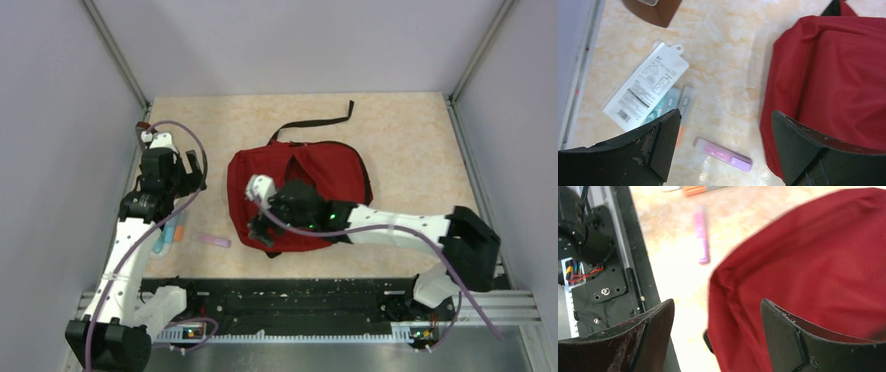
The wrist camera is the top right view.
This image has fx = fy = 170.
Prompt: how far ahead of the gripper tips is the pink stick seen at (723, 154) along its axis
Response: 37 mm.

